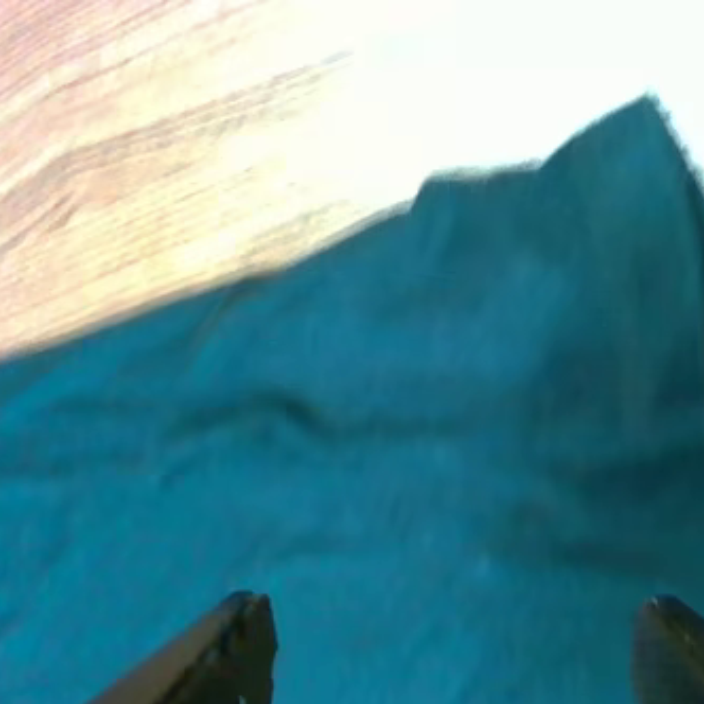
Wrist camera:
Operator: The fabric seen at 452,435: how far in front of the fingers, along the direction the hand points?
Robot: The forward distance from the fingertips along the tool axis to the fabric seen at 452,435 is 11.0cm.
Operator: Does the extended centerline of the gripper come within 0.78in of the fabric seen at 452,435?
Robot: No.
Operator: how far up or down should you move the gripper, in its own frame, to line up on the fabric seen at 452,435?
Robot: The up/down offset of the fabric seen at 452,435 from the tool axis, in the tool frame, is 3.1cm down.
